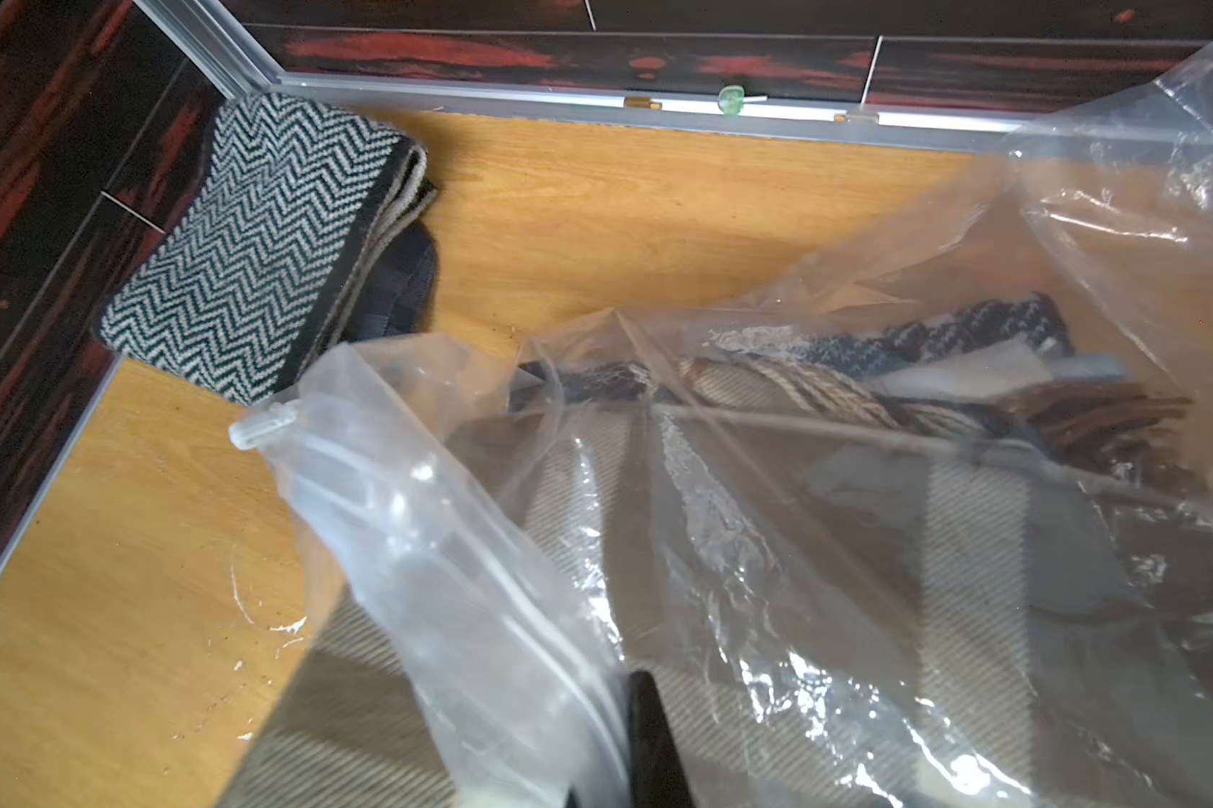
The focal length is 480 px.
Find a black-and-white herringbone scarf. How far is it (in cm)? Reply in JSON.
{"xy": [233, 306], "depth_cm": 37.2}
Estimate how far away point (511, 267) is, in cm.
40.0
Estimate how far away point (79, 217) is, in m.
0.477
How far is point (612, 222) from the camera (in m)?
0.394
